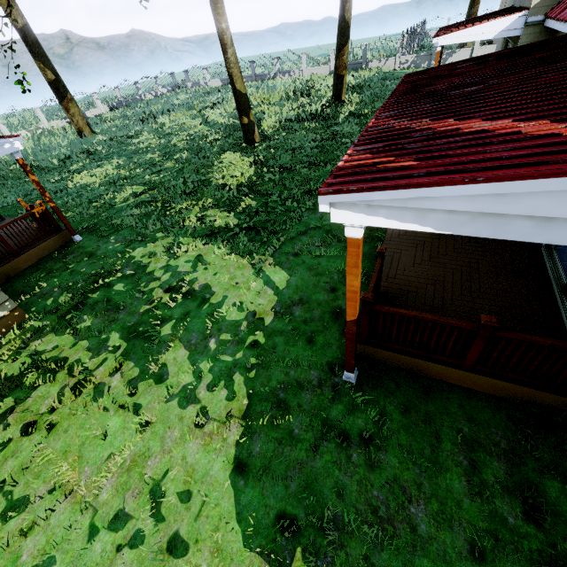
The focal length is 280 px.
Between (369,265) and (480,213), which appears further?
(369,265)

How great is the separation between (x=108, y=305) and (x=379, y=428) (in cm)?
641

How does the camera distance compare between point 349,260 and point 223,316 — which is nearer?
point 349,260

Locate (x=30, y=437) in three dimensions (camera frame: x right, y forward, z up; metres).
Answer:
(-4.09, 4.58, -2.48)

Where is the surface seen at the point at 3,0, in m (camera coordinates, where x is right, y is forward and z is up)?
(-16.25, 16.48, 16.46)

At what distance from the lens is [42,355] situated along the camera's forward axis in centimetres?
588

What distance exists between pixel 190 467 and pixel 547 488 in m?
4.37

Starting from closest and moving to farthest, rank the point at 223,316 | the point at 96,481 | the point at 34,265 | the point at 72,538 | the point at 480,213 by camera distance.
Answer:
1. the point at 480,213
2. the point at 72,538
3. the point at 96,481
4. the point at 223,316
5. the point at 34,265

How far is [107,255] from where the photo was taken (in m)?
8.56

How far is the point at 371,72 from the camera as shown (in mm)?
26203

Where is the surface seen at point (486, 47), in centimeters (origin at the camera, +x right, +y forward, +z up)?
(1757, 2450, 2040)

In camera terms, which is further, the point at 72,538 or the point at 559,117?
the point at 72,538

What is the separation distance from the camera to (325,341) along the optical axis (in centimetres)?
517

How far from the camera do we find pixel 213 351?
211 inches

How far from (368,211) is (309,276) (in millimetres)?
4107

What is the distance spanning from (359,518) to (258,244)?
6107 mm

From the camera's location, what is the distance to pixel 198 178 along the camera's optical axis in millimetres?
12477

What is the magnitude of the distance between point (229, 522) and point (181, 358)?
2732mm

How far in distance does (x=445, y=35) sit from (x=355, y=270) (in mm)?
15053

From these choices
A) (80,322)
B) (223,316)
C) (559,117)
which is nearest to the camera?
(559,117)

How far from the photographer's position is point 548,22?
33.5 feet

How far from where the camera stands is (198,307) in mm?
6305

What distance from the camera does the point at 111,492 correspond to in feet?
12.6
